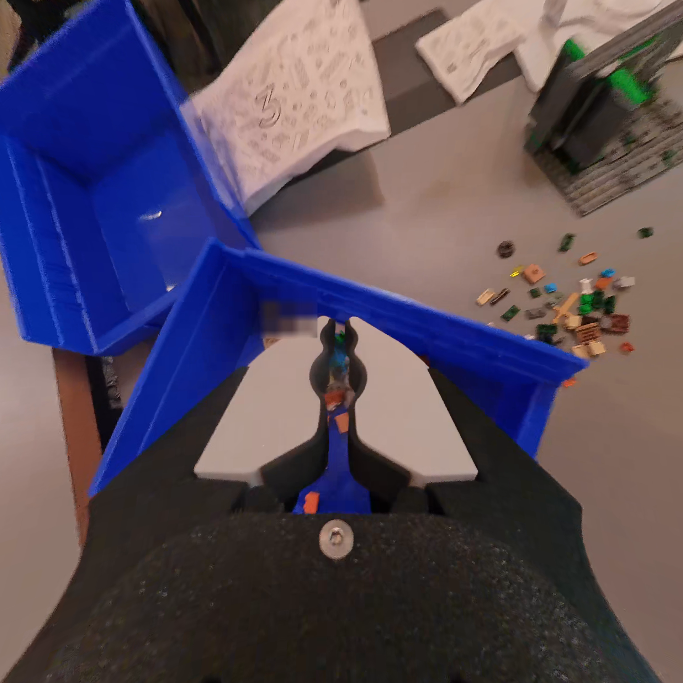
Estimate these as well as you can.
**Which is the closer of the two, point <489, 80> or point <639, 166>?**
point <639, 166>

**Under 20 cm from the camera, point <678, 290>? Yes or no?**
No

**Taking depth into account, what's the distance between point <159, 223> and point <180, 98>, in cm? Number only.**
14.0

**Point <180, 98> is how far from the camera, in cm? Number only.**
28.1

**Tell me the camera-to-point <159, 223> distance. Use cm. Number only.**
36.2

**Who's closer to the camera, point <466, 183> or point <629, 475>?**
point <629, 475>

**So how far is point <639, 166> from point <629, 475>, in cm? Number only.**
28.5

